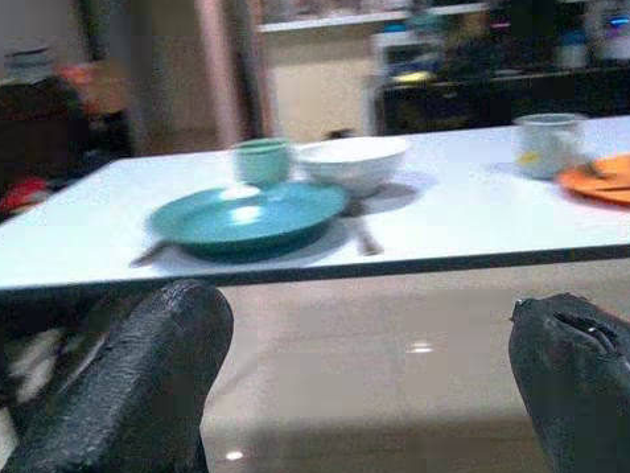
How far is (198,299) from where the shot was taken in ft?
0.301

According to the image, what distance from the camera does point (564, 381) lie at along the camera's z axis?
0.079m

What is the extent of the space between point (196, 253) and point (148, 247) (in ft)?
0.237

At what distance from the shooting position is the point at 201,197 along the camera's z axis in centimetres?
70.2

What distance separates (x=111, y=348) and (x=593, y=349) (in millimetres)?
67

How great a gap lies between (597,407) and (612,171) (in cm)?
71.8

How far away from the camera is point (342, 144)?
32.25 inches

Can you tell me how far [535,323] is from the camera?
0.089 meters

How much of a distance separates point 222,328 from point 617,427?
66mm

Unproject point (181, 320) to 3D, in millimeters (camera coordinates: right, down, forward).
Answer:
(-21, 13, 83)

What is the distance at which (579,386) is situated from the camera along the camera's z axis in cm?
7.5

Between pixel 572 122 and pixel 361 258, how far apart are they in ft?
1.322

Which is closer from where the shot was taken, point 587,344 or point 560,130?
point 587,344

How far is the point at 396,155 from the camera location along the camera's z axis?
703 mm

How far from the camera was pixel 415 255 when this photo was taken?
0.537 m

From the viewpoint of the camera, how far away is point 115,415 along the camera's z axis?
0.199ft

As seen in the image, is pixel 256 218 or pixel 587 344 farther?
pixel 256 218

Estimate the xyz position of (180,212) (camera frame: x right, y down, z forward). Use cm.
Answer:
(-16.5, -2.9, 66.4)

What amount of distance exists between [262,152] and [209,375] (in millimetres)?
654

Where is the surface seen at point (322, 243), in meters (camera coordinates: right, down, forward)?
(0.009, 0.009, 0.591)
